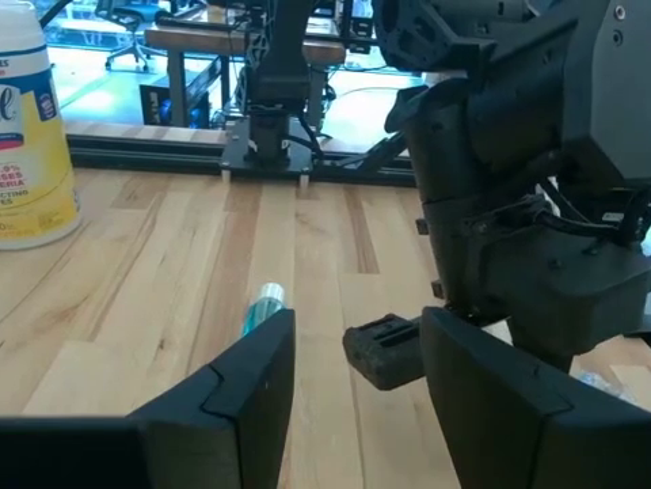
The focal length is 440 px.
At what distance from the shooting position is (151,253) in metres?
0.44

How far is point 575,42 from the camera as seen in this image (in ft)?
0.51

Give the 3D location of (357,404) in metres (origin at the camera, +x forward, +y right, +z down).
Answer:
(0.310, 0.023, 0.113)

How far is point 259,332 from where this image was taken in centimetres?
9.0

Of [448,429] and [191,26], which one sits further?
[191,26]

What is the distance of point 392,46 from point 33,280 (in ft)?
1.20

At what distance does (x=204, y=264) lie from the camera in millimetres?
435

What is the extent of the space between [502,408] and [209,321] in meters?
0.33

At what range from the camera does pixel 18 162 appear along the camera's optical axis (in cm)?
38.5

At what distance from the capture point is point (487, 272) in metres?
0.22

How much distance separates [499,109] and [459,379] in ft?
0.45

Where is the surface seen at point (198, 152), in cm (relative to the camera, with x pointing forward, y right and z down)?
(63.4, -18.3, -13.2)

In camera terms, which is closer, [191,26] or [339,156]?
[339,156]

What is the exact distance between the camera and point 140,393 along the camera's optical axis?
301mm

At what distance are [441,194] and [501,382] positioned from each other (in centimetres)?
17.0

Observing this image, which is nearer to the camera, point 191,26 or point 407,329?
point 407,329

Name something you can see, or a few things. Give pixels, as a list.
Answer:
- tube (262, 311)

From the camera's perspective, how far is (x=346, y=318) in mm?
385
